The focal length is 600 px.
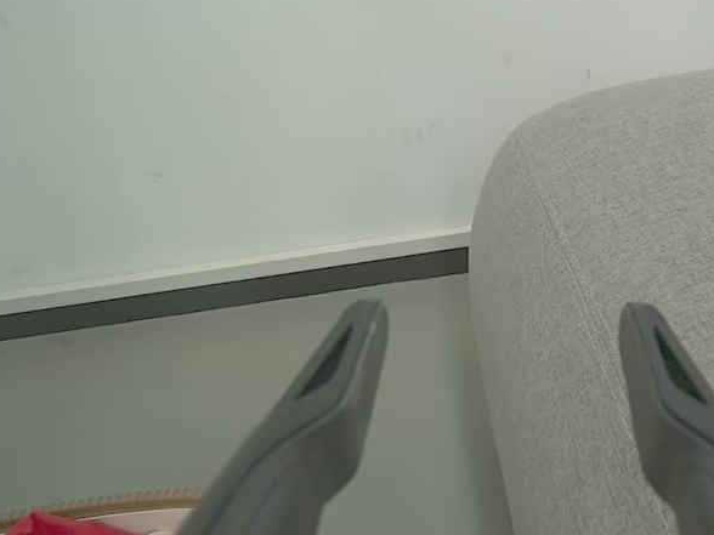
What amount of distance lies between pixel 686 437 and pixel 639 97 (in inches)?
13.62

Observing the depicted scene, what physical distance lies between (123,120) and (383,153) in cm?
26.4

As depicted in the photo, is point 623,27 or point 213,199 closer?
point 623,27

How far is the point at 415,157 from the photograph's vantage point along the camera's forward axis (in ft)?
2.264

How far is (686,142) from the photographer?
0.955 feet

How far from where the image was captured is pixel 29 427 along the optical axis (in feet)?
2.382

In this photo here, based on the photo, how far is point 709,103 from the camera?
315 mm

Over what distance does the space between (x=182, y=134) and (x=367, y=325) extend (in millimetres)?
632

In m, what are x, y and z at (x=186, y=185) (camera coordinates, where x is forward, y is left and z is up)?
(0.727, 0.183, 0.091)

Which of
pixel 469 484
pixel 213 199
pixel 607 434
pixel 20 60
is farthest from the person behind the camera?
pixel 213 199

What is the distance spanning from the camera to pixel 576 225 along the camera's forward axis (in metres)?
0.289

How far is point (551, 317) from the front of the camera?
0.886 feet

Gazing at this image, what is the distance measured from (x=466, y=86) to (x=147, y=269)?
44.5cm

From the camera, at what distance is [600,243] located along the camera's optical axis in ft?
0.883

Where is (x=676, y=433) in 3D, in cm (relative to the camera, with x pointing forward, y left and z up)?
(7.0, -4.1, -2.2)

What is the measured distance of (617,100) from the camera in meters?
0.364

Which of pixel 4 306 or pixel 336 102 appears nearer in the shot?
pixel 336 102

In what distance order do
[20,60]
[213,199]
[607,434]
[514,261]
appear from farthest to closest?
[213,199], [20,60], [514,261], [607,434]

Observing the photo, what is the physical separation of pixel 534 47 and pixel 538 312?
42.2 centimetres

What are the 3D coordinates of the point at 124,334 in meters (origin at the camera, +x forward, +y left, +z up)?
(0.822, 0.280, -0.084)

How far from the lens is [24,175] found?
72.8 cm

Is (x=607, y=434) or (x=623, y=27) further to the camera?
(x=623, y=27)

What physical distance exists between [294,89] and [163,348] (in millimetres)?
355
